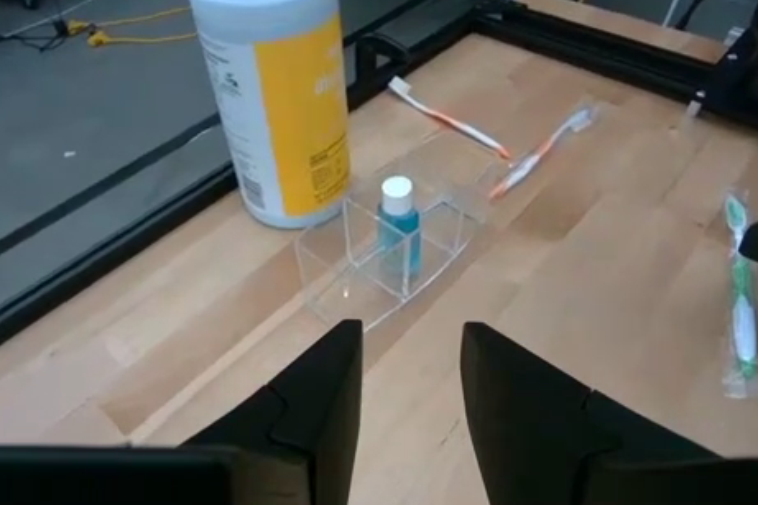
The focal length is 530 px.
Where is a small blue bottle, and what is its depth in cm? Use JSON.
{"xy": [400, 219], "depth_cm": 40.7}
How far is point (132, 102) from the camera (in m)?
2.289
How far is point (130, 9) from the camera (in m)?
2.926
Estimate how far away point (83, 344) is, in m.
0.426
